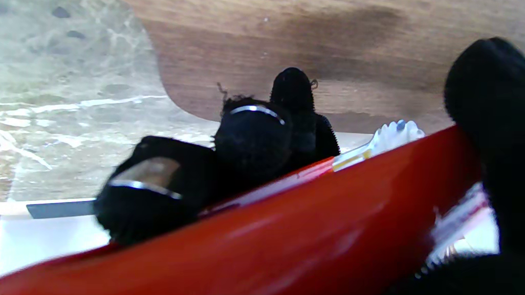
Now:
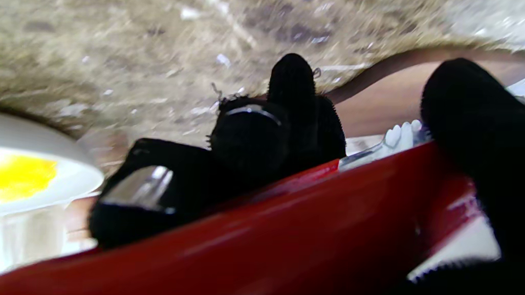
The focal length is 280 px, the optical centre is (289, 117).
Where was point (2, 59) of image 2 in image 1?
out of view
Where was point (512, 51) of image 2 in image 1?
out of view
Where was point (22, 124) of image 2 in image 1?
out of view
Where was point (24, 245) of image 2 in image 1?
out of view
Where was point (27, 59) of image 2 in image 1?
out of view
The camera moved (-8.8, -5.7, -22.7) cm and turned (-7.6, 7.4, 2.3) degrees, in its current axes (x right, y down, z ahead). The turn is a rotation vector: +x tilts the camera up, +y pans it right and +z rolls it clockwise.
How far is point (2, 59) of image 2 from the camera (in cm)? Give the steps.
Same point in image 1: out of view, so can't triangulate
Depth: about 13.5 cm
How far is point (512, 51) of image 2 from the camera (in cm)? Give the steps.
Same point in image 1: out of view, so can't triangulate
Depth: about 27.5 cm
